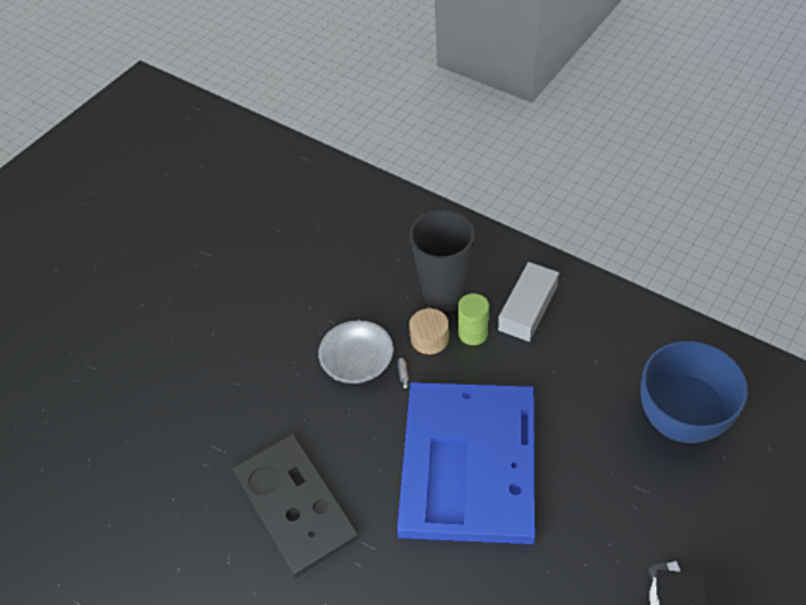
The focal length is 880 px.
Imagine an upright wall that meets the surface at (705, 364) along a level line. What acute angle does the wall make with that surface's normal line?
79°

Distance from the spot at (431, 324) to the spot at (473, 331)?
5 cm

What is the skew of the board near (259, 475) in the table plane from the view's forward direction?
28°

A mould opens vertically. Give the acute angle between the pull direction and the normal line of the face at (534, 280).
0°

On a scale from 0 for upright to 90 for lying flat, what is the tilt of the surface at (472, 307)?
90°

